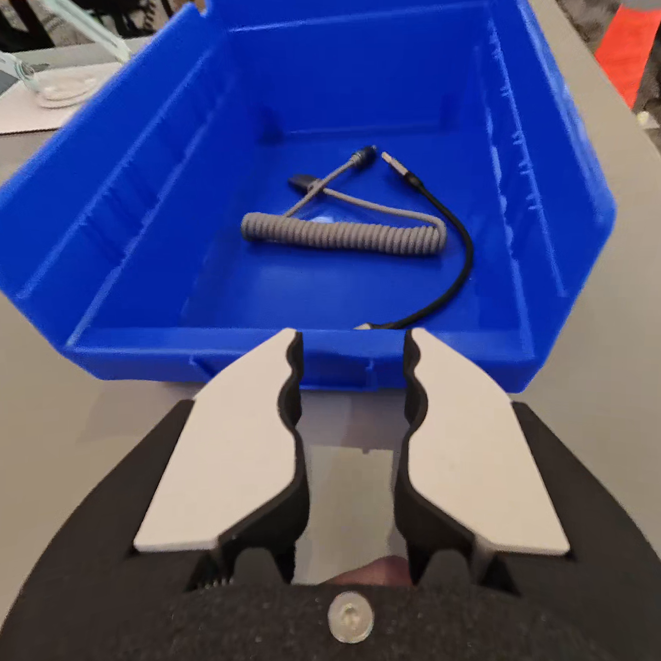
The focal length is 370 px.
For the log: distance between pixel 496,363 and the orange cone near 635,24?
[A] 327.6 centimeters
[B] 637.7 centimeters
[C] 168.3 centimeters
[C] 168.3 centimeters
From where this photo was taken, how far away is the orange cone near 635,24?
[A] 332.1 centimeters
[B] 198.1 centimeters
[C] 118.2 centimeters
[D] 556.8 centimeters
[C] 118.2 centimeters
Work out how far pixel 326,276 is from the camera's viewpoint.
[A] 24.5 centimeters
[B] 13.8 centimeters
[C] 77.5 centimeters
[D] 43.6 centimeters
[A] 24.5 centimeters
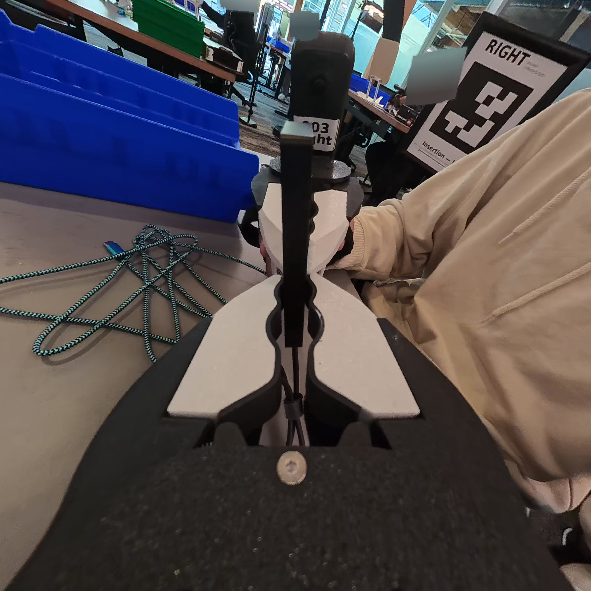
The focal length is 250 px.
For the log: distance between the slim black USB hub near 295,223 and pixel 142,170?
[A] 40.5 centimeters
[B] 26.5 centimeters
[B] 26.5 centimeters
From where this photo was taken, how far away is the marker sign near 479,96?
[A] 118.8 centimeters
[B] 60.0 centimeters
[B] 60.0 centimeters
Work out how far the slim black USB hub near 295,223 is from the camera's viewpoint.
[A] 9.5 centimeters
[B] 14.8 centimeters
[A] 9.5 centimeters
